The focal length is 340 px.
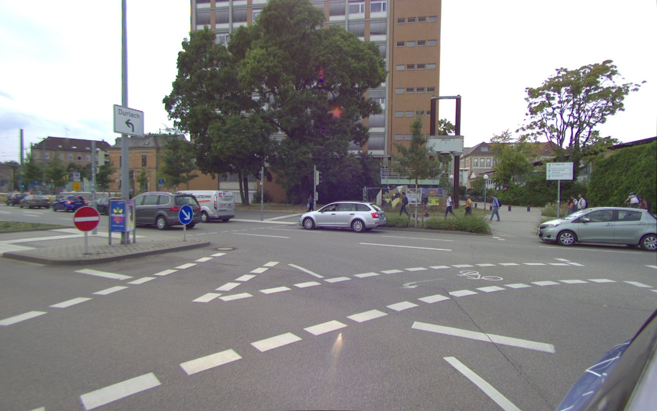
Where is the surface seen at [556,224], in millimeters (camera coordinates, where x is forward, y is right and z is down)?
(13233, 9048, 864)

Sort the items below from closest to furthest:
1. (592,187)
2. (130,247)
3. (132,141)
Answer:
(130,247) < (592,187) < (132,141)

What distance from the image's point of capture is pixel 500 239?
45.4 ft

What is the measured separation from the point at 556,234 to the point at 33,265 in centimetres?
1619

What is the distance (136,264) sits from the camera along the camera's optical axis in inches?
294

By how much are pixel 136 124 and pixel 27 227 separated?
327 inches

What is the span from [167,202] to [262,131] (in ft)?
46.6

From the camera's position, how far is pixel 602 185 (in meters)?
34.1

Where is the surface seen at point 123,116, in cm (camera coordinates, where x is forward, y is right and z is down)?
(962, -570, -231)

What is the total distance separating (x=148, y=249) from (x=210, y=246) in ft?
6.03

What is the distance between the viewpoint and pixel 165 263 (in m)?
7.67

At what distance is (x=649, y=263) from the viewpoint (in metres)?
8.90

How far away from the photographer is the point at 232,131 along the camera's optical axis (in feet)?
89.8

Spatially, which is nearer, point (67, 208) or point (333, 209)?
point (333, 209)

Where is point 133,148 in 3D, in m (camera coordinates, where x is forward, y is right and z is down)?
(75.10, -42.21, -11.36)

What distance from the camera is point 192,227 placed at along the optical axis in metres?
16.9

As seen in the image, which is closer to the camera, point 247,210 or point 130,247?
point 130,247

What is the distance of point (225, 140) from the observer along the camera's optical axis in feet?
89.6

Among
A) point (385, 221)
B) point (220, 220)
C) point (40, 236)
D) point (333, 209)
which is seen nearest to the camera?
point (40, 236)

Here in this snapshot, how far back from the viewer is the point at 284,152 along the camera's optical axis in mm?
29212

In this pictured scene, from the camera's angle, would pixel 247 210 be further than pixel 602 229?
Yes

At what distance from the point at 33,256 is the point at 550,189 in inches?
1957

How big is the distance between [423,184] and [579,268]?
20.4 m
